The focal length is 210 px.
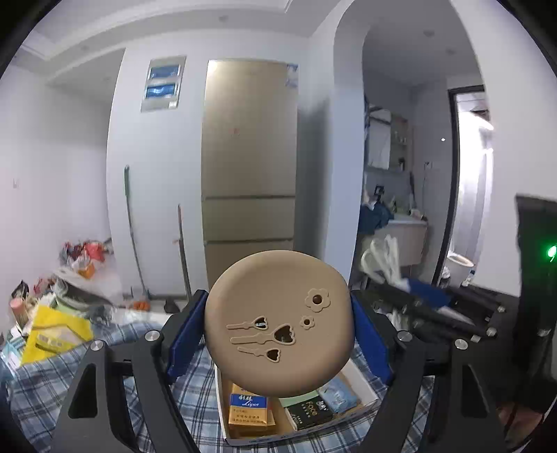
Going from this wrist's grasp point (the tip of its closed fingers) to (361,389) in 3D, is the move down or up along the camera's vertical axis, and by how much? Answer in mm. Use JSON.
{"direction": "down", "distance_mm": 238}

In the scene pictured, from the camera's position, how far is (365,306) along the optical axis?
0.324ft

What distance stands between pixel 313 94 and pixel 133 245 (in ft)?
6.327

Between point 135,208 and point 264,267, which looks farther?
point 135,208

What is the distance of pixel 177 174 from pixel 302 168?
0.989 meters

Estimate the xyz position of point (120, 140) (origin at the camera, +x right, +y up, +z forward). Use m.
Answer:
(-1.281, 0.771, 1.263)

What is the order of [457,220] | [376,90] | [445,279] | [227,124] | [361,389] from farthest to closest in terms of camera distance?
[457,220], [445,279], [376,90], [227,124], [361,389]

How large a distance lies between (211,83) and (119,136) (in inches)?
38.89

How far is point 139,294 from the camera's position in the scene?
1632 mm

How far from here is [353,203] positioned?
4.518 feet

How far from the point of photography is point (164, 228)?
5.074 feet

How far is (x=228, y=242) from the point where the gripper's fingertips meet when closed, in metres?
1.097

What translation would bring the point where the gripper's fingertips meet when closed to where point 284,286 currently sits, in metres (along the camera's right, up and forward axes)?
(0.003, 0.007, -0.018)

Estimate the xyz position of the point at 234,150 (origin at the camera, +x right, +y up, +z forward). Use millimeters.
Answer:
(-232, 450, 1060)

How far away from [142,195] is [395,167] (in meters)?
2.302

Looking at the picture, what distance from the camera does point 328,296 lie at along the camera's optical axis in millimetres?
109

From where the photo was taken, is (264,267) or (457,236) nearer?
(264,267)

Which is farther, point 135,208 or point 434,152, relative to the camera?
point 434,152

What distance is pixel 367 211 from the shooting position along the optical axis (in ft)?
4.747

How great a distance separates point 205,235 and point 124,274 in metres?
1.134

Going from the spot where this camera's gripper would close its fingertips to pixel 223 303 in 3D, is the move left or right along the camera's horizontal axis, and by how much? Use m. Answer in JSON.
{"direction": "left", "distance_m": 0.028}

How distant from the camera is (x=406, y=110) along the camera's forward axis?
168.6 cm

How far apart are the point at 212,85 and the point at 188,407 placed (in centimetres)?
131.1

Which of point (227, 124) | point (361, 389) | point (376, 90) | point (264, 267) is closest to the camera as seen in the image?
point (264, 267)

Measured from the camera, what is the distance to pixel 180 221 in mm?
1286

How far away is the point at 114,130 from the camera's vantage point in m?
1.219

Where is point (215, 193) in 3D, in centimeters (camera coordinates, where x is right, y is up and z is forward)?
(-33.9, 22.3, 110.1)
